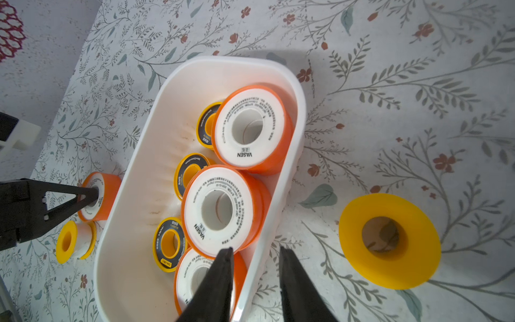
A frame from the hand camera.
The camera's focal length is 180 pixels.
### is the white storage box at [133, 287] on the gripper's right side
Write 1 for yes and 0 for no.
0

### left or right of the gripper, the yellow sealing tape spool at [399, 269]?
right

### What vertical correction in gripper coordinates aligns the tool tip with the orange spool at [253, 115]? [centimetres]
up by 4.6cm

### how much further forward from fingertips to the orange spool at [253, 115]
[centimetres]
10.1cm

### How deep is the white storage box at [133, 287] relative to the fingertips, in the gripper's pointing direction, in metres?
0.048m

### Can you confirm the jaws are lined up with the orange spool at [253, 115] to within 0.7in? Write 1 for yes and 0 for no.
0

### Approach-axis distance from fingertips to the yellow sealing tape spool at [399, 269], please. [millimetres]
14mm

